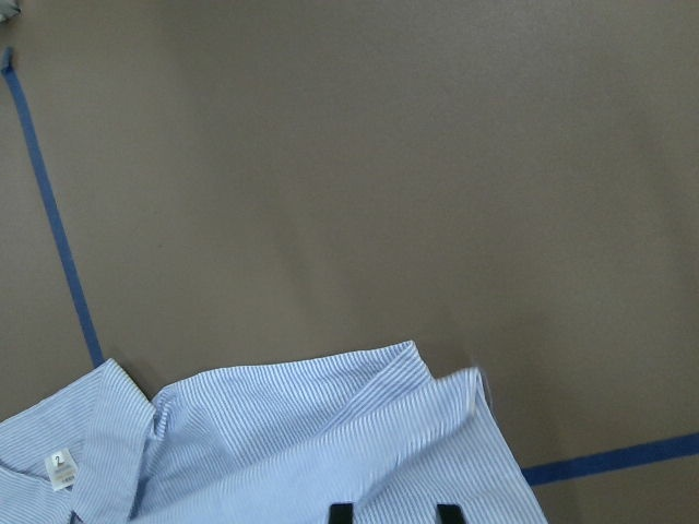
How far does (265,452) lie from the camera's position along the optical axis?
11.98 inches

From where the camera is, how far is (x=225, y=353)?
310 mm

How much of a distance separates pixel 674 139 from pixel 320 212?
18.0 cm

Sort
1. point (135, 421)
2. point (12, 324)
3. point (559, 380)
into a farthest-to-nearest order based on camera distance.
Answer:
point (12, 324) → point (135, 421) → point (559, 380)

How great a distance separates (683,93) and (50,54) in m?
0.383

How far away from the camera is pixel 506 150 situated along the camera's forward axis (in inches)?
10.21

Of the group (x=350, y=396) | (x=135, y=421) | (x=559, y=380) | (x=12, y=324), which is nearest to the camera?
(x=559, y=380)

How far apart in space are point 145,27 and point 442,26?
0.189 meters

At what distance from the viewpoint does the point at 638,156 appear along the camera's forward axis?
0.791 feet

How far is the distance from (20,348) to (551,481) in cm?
35.5

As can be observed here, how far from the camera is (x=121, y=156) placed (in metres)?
0.329

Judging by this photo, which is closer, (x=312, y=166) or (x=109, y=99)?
(x=312, y=166)

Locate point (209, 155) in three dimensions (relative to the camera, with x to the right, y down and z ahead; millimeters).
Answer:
(-87, -64, 309)

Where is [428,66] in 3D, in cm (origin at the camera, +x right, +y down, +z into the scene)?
(4.2, -10.5, 27.2)

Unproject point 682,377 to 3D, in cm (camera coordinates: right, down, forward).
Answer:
(15.6, 5.5, 23.7)

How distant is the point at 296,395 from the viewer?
293 millimetres

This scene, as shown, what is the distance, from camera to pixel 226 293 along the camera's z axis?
30.8cm

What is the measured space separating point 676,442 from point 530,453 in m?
0.067

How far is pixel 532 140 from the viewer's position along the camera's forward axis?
255 millimetres

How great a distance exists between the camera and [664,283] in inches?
9.38

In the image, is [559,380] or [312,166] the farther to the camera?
[312,166]

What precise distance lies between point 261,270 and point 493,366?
0.142 meters

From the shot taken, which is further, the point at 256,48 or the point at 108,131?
the point at 108,131
